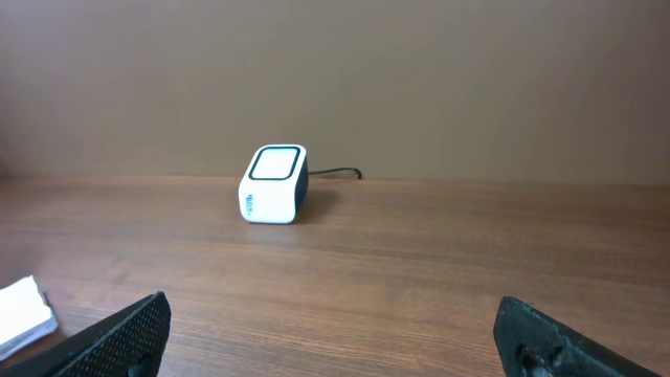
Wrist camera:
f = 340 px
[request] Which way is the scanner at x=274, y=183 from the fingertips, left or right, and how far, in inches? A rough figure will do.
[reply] left 3
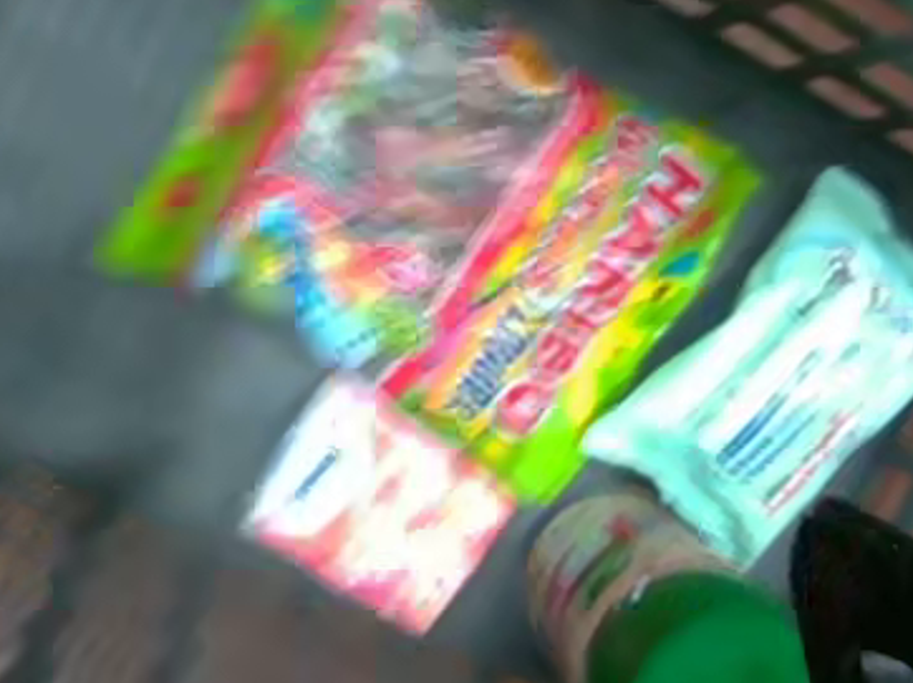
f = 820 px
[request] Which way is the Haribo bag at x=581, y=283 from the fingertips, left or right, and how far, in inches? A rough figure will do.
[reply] right 3
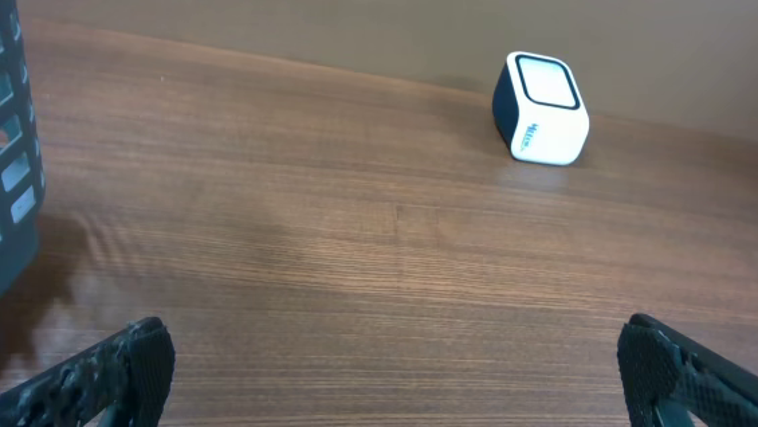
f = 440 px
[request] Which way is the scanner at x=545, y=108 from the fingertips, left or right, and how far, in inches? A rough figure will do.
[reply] right 6
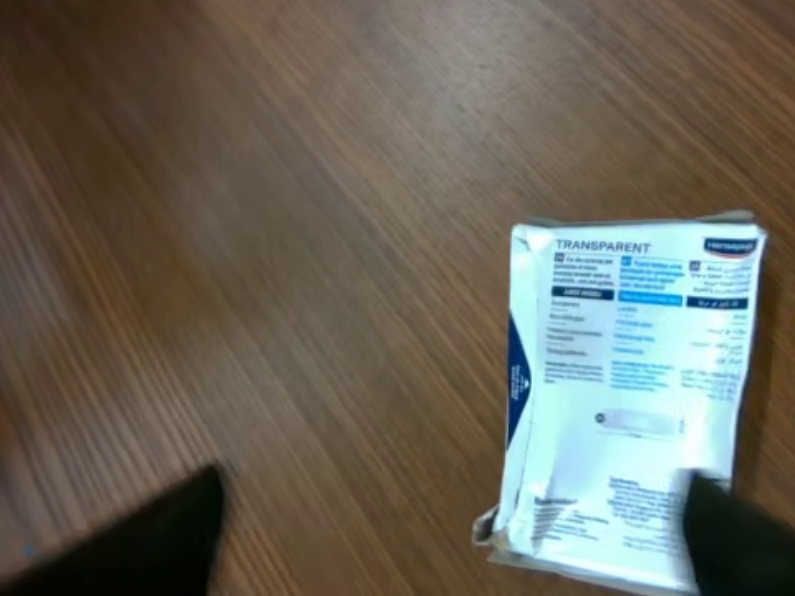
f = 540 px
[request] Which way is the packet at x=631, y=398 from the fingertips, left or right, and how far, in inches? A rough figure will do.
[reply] right 2
